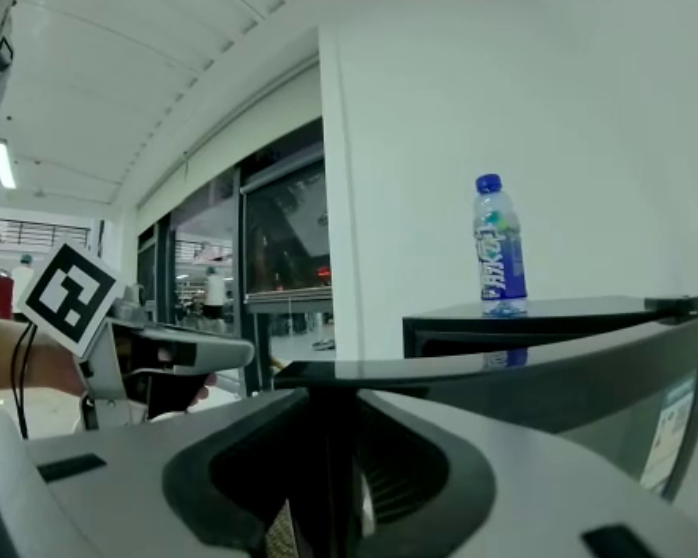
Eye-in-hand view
Input: I'm trying to tell which is farther from the camera, the spot at pixel (168, 320) or the spot at pixel (243, 250). Reply in plain English.
Output: Looks like the spot at pixel (168, 320).
Input: I'm trying to tell which is farther from the camera, the spot at pixel (179, 236) or the spot at pixel (259, 261). Reply in plain English.
Output: Looks like the spot at pixel (179, 236).
Input: I'm trying to tell which is farther from the camera, the spot at pixel (150, 120) or the spot at pixel (236, 310). Reply in plain English.
Output: Looks like the spot at pixel (150, 120).
Input: Distance between the spot at pixel (150, 120) and the spot at pixel (136, 334) please
Reply in plain English.
Output: Just about 10.0 feet.
Input: I'd like the distance from the camera to the spot at pixel (136, 334). Reply in plain English.
Output: Its depth is about 0.4 feet.
